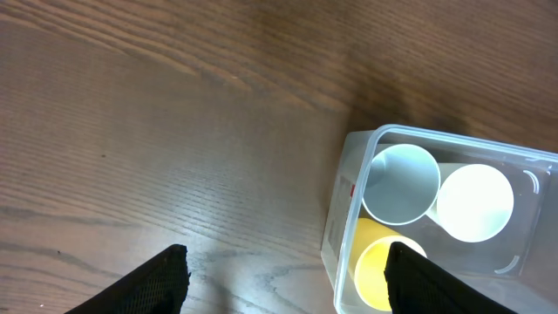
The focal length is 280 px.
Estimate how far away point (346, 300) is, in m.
0.264
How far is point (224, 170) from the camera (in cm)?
32.8
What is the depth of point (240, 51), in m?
0.311
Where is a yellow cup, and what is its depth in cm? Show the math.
Position in the image: (375, 236)
Edge pixels: (361, 299), (394, 232)
Apparent span = √((394 − 361)² + (299 − 232)²) = 75 px
Real span ≈ 6.9 cm
Depth = focal length × real span / apparent span = 280 × 6.9 / 75 = 25.8 cm
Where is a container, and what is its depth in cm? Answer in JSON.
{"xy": [506, 265], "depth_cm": 39.4}
